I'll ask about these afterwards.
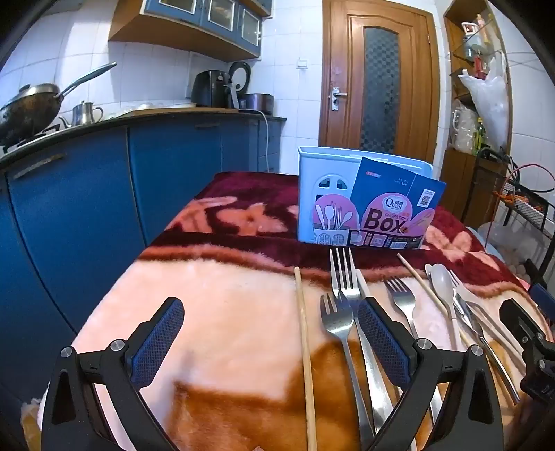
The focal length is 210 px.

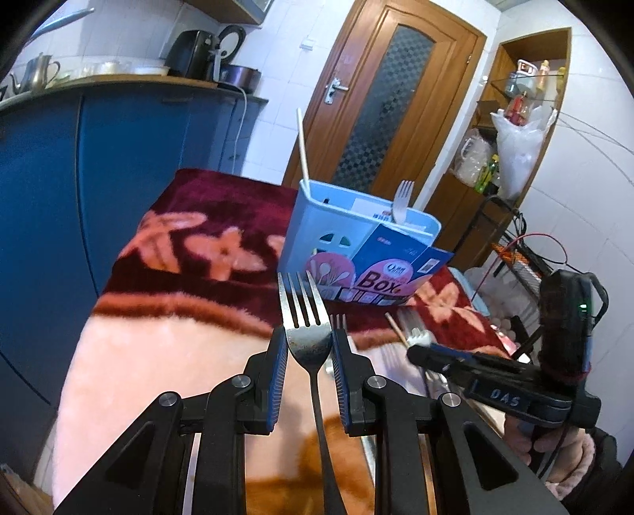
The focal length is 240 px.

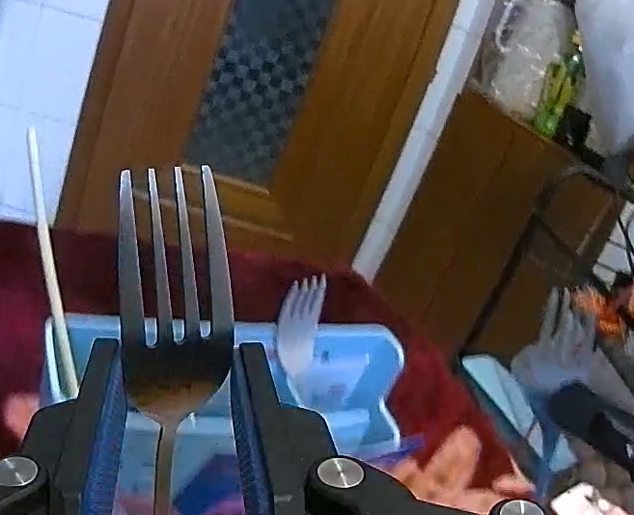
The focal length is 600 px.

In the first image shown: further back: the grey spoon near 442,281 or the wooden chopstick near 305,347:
the grey spoon
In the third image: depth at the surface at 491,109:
129 centimetres
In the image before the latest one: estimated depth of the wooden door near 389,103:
116 centimetres
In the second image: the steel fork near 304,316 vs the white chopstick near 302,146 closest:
the steel fork
